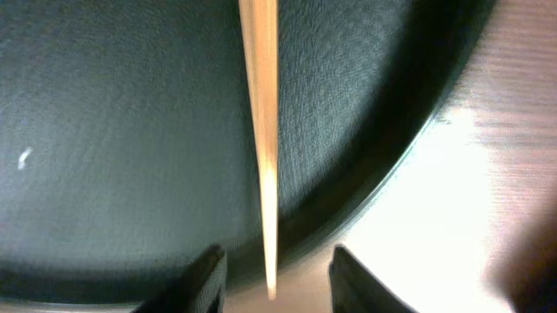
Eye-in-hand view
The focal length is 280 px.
### Quick sanity check: the spot at (192,163) more than 9 cm out from the camera? Yes or no?
Yes.

### Which of the spot at (247,252) and the spot at (251,178) is at the front, depth-wise?
spot at (251,178)

### What's the camera depth reading for the spot at (207,64), in centimetres? Just the number.
10.7

